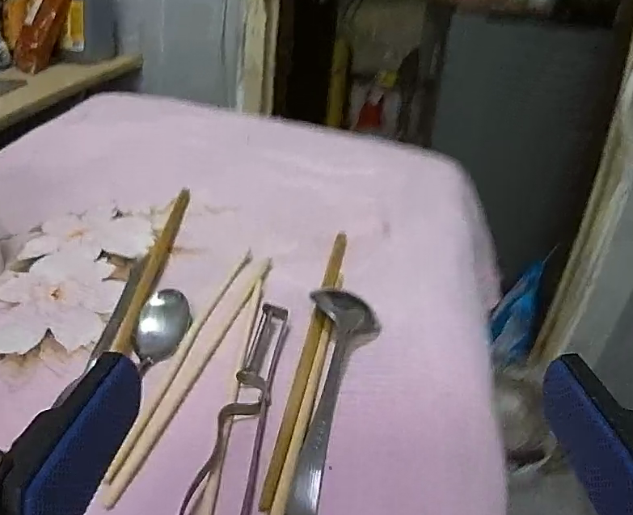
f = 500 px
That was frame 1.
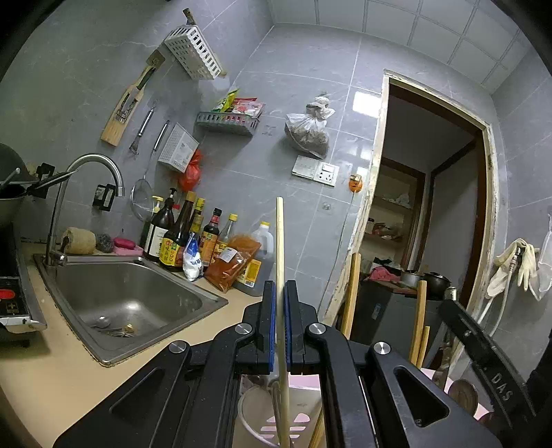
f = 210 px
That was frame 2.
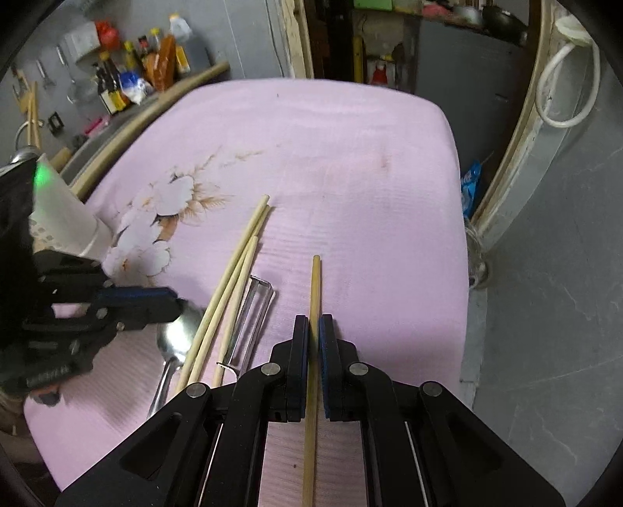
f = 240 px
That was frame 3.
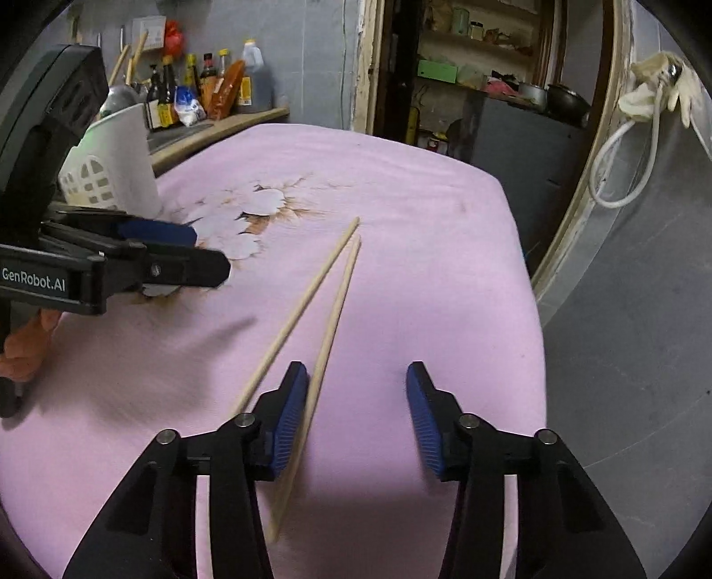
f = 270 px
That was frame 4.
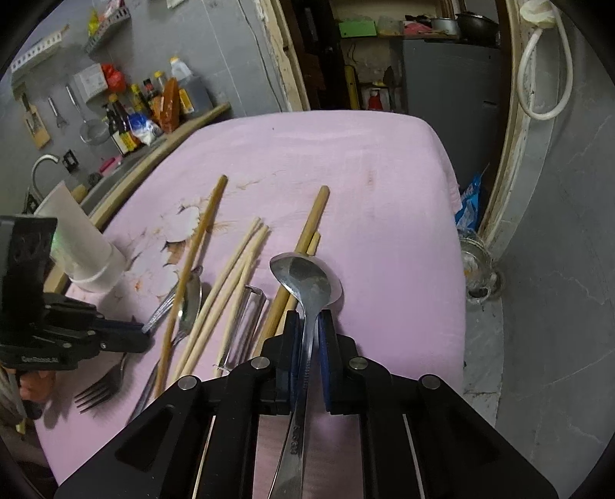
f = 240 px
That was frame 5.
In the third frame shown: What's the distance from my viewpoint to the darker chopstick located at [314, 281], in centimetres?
13.7
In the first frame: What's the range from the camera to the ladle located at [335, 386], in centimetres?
22.8
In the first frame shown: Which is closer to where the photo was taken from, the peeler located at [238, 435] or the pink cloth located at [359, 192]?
peeler
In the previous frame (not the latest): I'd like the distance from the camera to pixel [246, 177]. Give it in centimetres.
28.5
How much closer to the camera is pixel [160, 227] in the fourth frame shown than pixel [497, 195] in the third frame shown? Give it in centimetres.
51.0
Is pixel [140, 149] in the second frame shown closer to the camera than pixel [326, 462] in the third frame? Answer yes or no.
no
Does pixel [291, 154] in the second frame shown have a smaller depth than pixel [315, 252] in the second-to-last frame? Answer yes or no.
no
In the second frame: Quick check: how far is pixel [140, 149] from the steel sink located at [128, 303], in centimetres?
50.7
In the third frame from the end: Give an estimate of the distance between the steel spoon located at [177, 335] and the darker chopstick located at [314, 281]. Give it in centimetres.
9.8
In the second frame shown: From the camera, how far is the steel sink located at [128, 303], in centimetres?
51.4
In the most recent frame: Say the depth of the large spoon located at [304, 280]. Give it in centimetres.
12.9
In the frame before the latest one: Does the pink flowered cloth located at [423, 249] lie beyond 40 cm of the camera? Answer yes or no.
no
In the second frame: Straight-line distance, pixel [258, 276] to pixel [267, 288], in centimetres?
60.0
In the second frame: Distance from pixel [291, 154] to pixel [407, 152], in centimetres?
168.3
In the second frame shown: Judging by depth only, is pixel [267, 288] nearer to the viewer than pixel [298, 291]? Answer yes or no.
yes
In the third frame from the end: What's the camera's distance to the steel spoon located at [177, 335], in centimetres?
13.6
